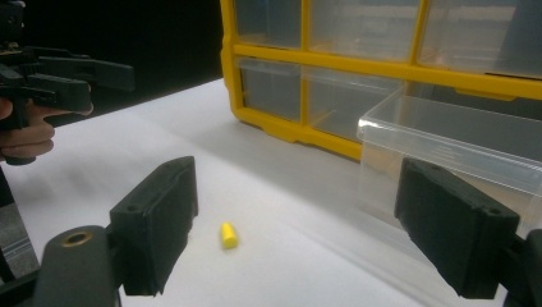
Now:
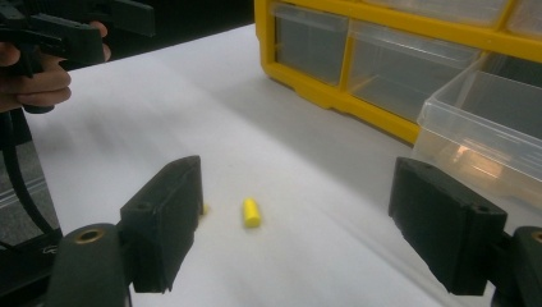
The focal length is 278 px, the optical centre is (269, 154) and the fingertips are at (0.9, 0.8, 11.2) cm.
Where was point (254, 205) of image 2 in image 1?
[231, 228]
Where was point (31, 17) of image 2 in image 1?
[28, 76]
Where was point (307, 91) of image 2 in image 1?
[274, 129]
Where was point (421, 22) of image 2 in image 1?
[355, 63]
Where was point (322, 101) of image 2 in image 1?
[288, 136]
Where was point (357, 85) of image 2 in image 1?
[316, 119]
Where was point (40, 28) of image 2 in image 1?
[35, 85]
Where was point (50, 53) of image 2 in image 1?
[42, 105]
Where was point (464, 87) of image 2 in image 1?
[396, 109]
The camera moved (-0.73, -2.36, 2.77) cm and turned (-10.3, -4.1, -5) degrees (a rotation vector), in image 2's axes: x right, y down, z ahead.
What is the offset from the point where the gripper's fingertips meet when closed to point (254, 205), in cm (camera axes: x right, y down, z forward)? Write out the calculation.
Match in image 1: (231, 228)
Lens distortion: small
Without the rotation = (231, 228) rotated by (10.3, 4.1, 5) degrees = (248, 174)
Shift in y = 174 − 205 = -31 px
Pixels from centre = 174 − 154 = 20 px
Depth = (focal length × move down − pixels from centre × move ahead) / shift = (278 × (-2.36) − 20 × 2.77) / (-31) = (-656.08 − 55.4) / (-31) = -711.48 / (-31) = 23.0 cm
Right of the camera = (x − centre x) × depth / focal length = (254 − 269) × 23.0 / 278 = -1.2 cm
Down from the camera = (y − centre y) × depth / focal length = (205 − 154) × 23.0 / 278 = 4.2 cm
From the fingertips = (right, down, depth) − fingertips = (-1.2, 4.2, 23.0) − (0.9, 0.8, 11.2) = (-2.1, 3.4, 11.8) cm
If I closed now, would that point be between the fingertips? no
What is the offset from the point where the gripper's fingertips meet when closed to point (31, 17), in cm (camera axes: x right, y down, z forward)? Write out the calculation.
Match in image 1: (28, 76)
Lens distortion: small, but the point shifts too little to triangulate reliably
Depth ≈ 17.7 cm
Right of the camera ≈ -15.3 cm
Down from the camera ≈ -8.8 cm
From the fingertips = (right, down, depth) − fingertips = (-15.3, -8.8, 17.7) − (0.9, 0.8, 11.2) = (-16.2, -9.6, 6.5) cm
If I closed now, would that point be between the fingertips? no
